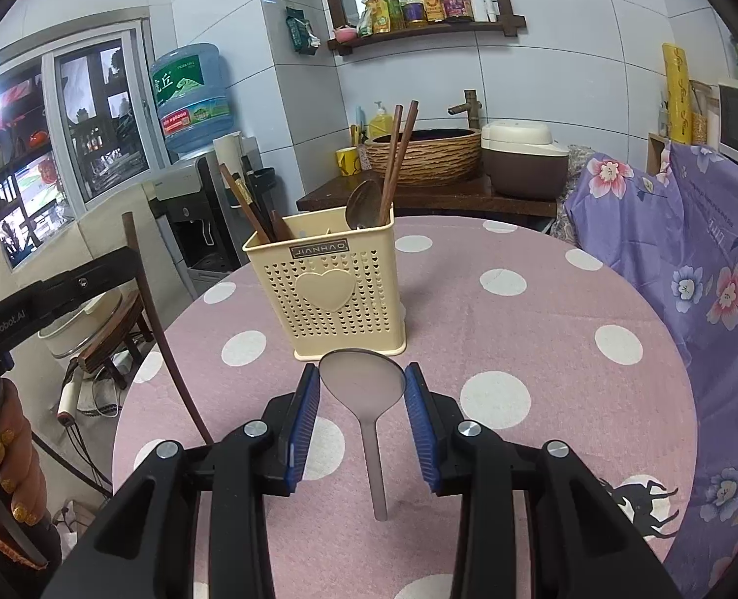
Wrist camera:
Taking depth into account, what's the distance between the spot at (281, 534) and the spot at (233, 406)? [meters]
I get 0.165 meters.
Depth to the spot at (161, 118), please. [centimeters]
Roughly 70.5 centimeters from the viewpoint.
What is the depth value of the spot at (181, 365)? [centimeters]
Estimated at 37.7 centimeters.
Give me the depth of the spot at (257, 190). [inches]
Depth: 11.7 inches.
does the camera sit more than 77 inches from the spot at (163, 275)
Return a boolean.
False
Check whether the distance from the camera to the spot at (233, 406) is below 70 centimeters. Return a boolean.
True
